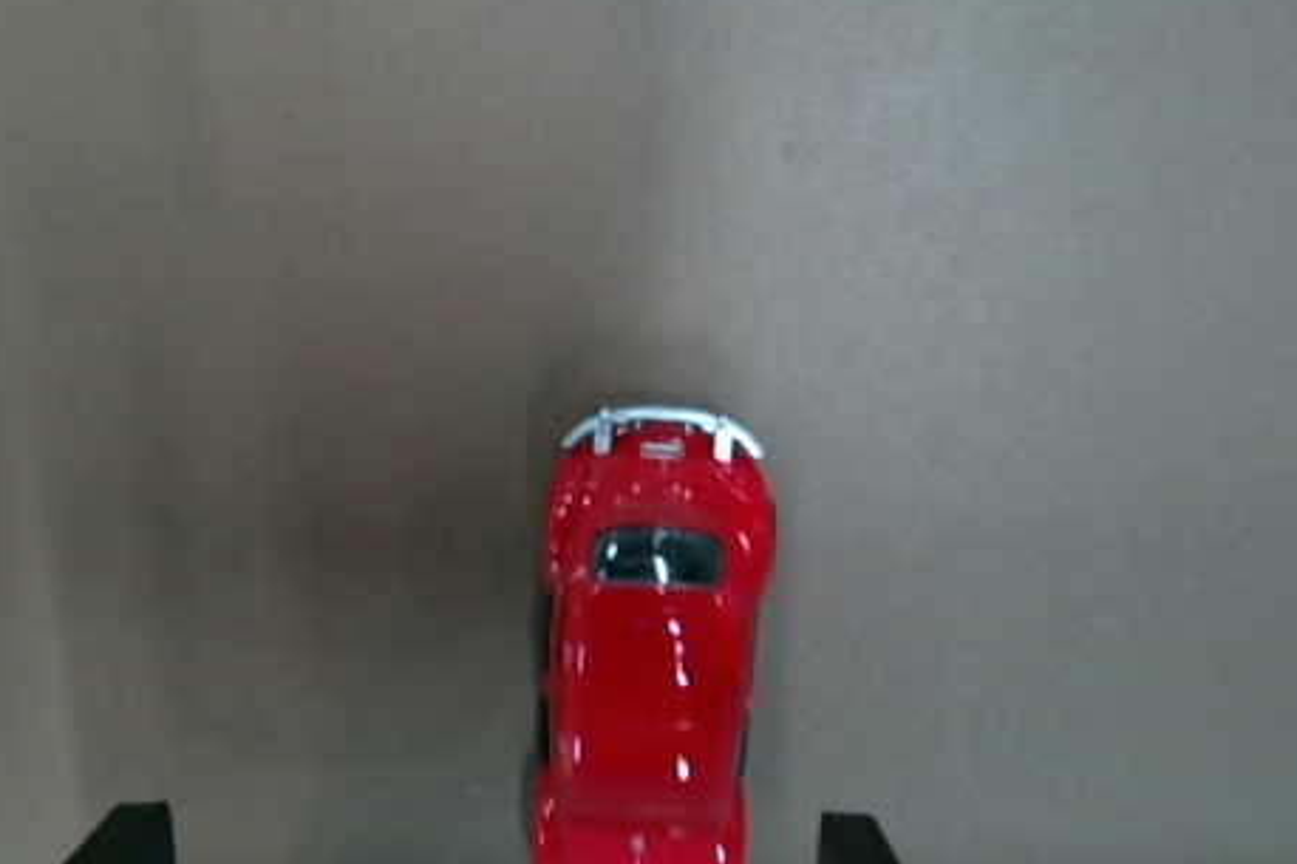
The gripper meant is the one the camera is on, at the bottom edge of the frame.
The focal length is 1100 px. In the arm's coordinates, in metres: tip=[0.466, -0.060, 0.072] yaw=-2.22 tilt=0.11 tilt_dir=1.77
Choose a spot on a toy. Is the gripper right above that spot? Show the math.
Toy: at (658, 548)
Where the gripper would land: (540, 689)
Error right in the image ~ 0.023 m
Error up in the image ~ 0.030 m
Image right, in the arm's axes = (cos(yaw), sin(yaw)) = (cos(-2.22), sin(-2.22)) = (-0.605, -0.797)
Image up, in the arm's axes = (-sin(yaw), cos(yaw)) = (0.797, -0.605)
Move = error right * image right + error up * image up = 0.023 * (-0.605, -0.797) + 0.030 * (0.797, -0.605) = (0.010, -0.036) m
Goal = tip + move = (0.466, -0.060) + (0.010, -0.036) = (0.476, -0.096) m
Length of the move = sqrt(0.010**2 + (-0.036)**2) = 0.037 m
Lined up (within 0.02 m)? 0.037 >= 0.02, so no
